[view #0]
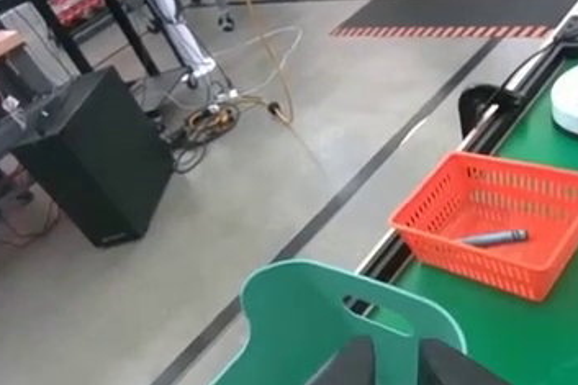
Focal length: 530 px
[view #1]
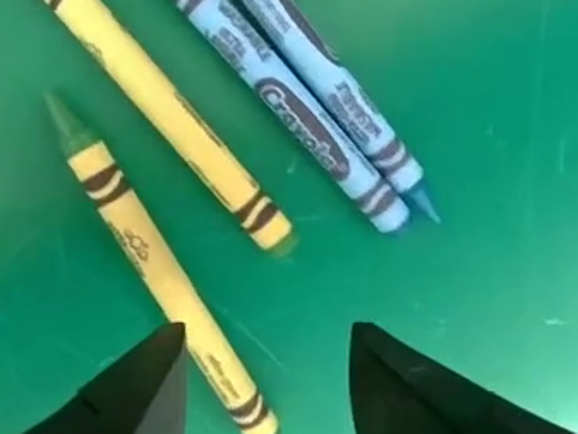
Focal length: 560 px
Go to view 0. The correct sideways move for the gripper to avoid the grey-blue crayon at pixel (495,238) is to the left.
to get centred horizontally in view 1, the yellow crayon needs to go right.
